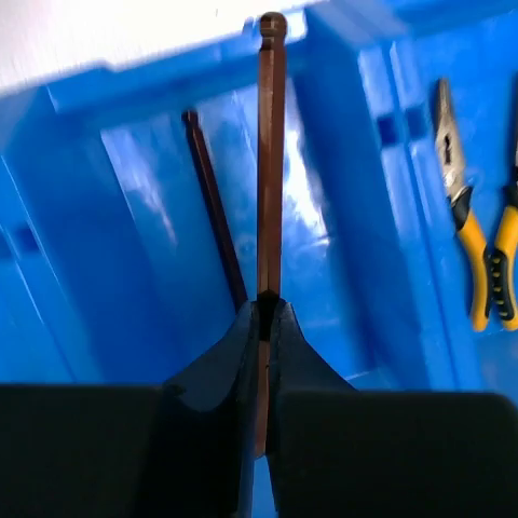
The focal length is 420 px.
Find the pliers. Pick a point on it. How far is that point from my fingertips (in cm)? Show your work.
Where the fingertips would meet: at (269, 312), depth ≈ 14.9 cm
Pliers: at (449, 146), depth ≈ 25.7 cm
Ahead = object depth - fingertip depth = 25.7 - 14.9 = 10.8 cm
Right of the fingertips ≈ 10.5 cm
Down from the fingertips ≈ -8.9 cm
Total distance = √(ahead² + right² + down²) = √(10.8² + 10.5² + (-8.9)²) = 17.5 cm
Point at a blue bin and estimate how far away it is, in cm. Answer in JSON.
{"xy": [84, 277], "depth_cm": 18.1}
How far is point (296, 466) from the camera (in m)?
0.030
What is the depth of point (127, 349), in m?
0.205
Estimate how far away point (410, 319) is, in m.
0.188
